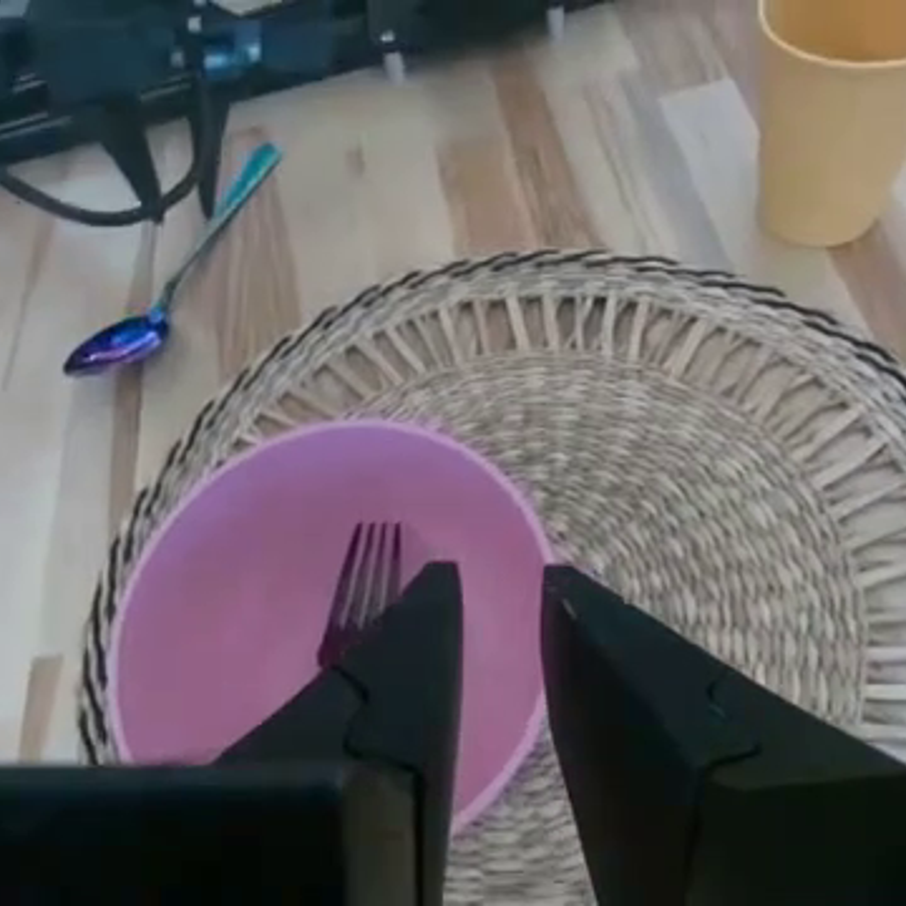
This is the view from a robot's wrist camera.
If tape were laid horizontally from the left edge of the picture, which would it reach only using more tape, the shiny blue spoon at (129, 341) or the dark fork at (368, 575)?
the dark fork
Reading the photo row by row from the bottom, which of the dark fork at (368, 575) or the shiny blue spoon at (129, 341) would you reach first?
the dark fork
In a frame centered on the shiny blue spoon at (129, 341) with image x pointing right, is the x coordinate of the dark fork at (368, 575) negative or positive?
positive
